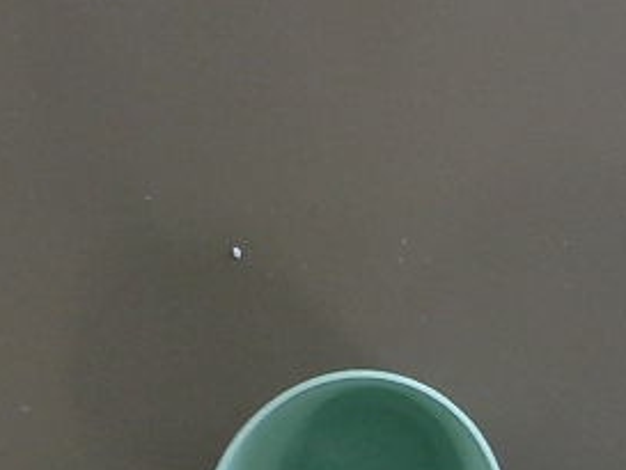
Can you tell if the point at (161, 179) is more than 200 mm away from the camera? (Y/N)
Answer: Y
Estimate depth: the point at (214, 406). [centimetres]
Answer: Depth: 35.6 cm.
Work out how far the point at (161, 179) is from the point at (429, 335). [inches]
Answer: Around 4.0 in, point to point.
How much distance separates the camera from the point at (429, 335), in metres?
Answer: About 0.352 m from the camera.
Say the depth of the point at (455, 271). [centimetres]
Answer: It's roughly 35.2 cm from the lens.
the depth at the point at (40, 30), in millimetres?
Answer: 369 mm, roughly.
